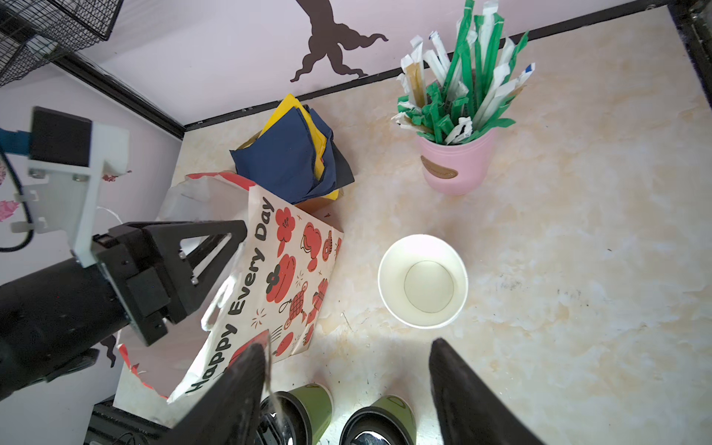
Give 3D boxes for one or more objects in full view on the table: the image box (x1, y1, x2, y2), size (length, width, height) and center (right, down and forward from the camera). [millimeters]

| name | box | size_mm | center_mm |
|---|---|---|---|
| white paper cup | [378, 234, 468, 329] | [90, 89, 156] | [96, 77, 344] |

